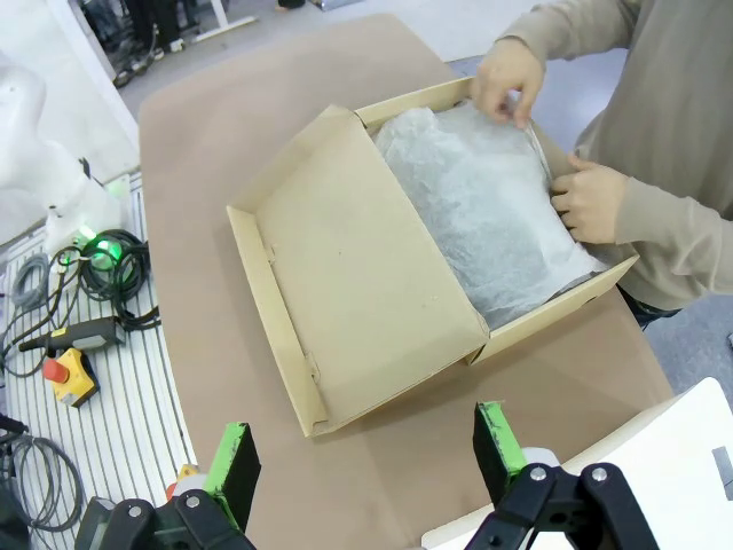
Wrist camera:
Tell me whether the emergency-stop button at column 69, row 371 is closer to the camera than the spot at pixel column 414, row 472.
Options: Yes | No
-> No
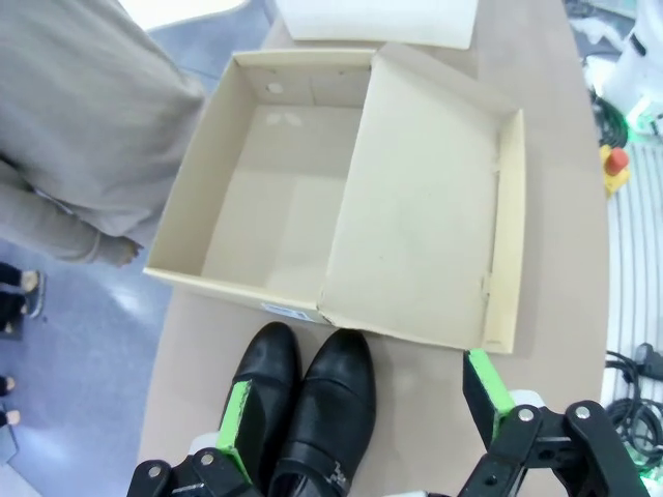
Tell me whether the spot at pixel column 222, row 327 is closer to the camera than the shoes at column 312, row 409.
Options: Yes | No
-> No
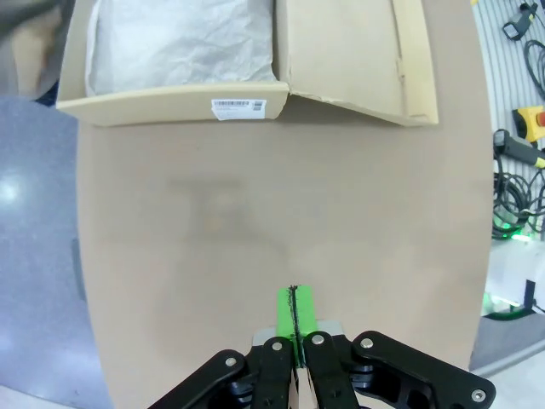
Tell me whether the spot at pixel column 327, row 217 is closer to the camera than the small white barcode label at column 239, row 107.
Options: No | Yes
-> No
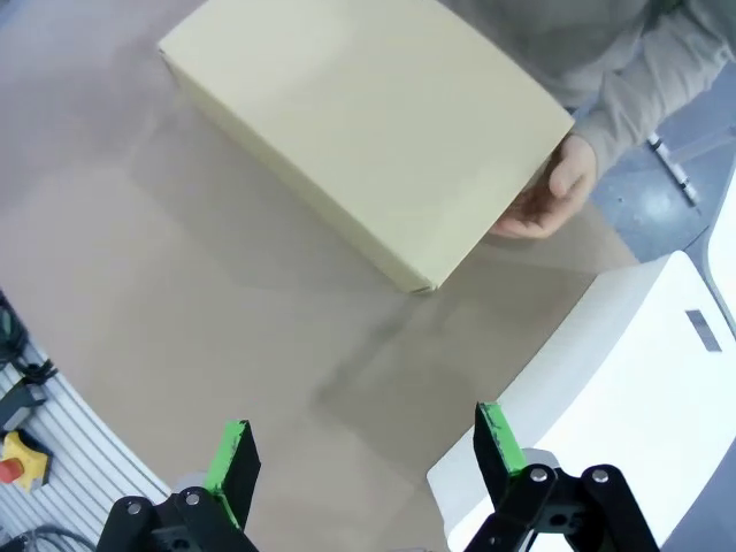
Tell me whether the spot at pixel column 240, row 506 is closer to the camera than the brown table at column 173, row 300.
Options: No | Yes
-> Yes
